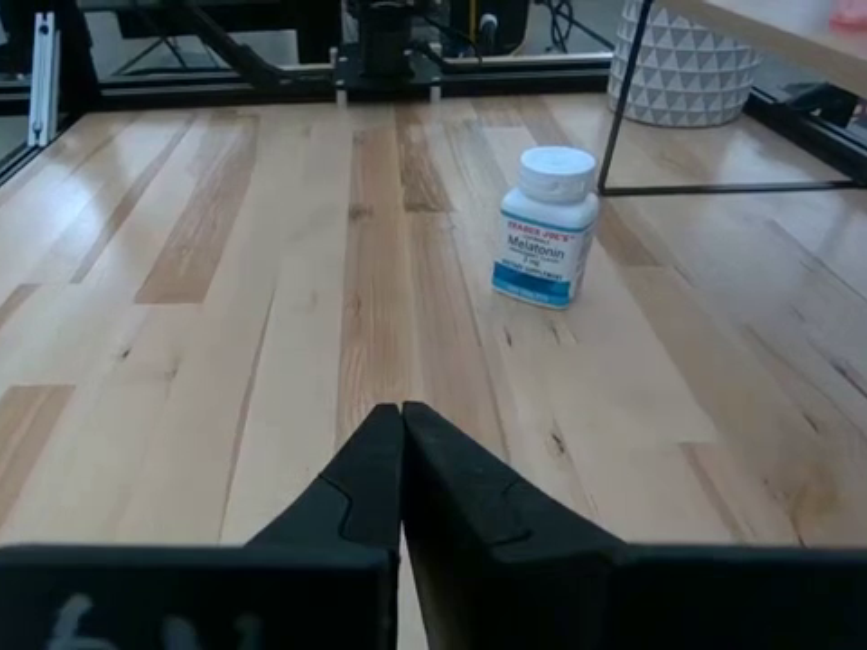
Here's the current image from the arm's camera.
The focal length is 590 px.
Query: To pick up the white bottle at x=551, y=204, how wide is it across (centimetres)? Roughly is fine.
Result: 5
Query: Before I go further, how long is the white bottle at x=551, y=204 (centimetres)? Roughly is fine.
Result: 9
Query: How far apart, point to point, are the white bottle at x=551, y=204 and the white patterned plant pot at x=696, y=65 (centimetres)? Roughly is fine.
Result: 35
